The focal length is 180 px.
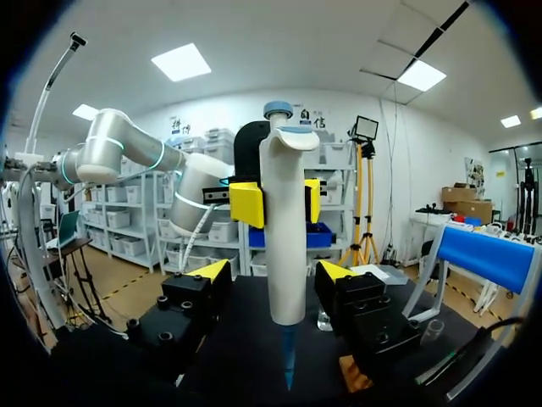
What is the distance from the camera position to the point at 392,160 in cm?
222.2

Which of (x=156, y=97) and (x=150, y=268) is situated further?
(x=156, y=97)

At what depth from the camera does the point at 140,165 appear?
6.277 feet

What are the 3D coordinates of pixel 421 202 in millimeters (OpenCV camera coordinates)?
(2400, 72, 2199)

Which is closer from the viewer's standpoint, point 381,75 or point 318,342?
point 318,342

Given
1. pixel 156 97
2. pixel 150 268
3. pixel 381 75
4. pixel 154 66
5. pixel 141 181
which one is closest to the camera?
pixel 154 66

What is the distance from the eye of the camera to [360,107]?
7.316 feet

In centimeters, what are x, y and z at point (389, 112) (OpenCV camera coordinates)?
(184.0, -137.3, 220.1)

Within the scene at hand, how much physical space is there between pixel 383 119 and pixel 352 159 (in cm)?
129.6

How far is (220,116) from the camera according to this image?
235.0 centimetres

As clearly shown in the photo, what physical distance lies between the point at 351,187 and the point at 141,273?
3.068 metres

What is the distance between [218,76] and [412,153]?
3121 mm

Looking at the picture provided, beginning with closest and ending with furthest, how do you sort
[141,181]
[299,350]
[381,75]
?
[299,350]
[381,75]
[141,181]

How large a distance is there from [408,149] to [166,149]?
3088 millimetres

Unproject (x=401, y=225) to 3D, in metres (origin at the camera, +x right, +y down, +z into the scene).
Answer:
(1.960, 0.420, 2.227)

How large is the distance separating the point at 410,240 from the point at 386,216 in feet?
2.100

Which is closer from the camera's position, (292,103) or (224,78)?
(224,78)

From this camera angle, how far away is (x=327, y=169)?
5.742 ft

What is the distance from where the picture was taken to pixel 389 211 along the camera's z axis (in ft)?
7.326

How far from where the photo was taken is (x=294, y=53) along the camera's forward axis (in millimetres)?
1515

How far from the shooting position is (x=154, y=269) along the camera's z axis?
2.015 metres

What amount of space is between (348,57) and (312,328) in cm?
234.4

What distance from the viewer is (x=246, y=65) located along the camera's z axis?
173.6 centimetres
